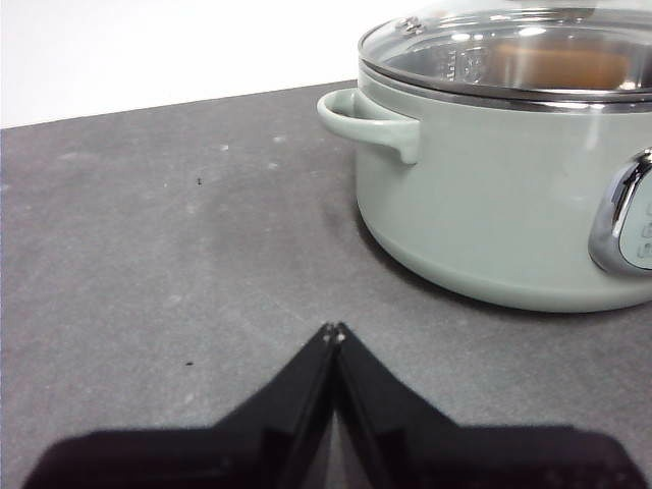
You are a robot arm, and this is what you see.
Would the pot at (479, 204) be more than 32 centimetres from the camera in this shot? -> Nope.
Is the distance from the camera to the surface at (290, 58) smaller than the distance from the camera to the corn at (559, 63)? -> Nope.
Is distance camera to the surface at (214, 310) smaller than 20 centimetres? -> Nope.
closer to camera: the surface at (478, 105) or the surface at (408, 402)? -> The surface at (408, 402).
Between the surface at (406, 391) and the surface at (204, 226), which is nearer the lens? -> The surface at (406, 391).
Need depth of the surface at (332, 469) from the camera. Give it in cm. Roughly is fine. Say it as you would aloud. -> Twenty-one centimetres.
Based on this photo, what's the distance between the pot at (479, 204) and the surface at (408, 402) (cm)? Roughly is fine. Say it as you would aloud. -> Seventeen centimetres.
